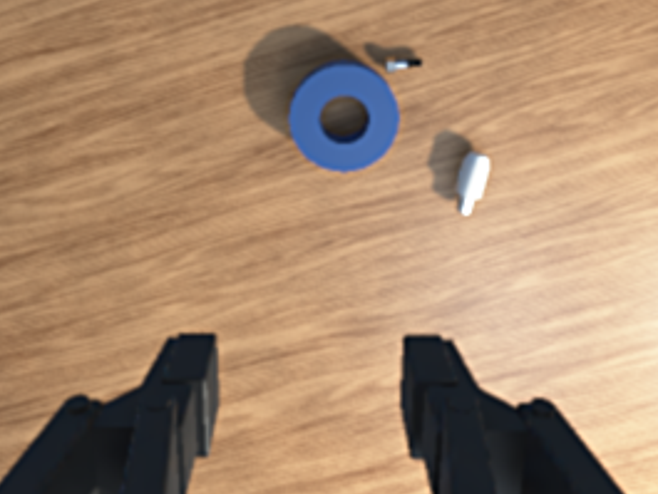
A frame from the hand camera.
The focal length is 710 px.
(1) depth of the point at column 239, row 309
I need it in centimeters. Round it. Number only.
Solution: 52
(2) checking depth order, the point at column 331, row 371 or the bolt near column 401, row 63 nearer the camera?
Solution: bolt near column 401, row 63
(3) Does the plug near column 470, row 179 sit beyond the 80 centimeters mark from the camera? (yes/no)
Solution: no
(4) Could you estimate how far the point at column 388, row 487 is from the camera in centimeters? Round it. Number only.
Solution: 59
